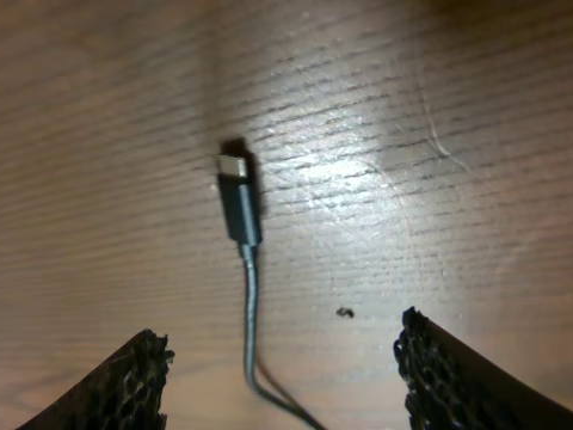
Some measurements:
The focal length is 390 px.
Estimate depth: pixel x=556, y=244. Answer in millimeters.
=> 119 mm
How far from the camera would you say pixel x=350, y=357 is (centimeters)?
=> 17.3 cm
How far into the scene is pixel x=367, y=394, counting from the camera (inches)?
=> 7.6 in
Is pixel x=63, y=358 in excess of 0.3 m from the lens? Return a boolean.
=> false
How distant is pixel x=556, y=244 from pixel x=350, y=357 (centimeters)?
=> 9.3 cm
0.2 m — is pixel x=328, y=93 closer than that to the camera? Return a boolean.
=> true
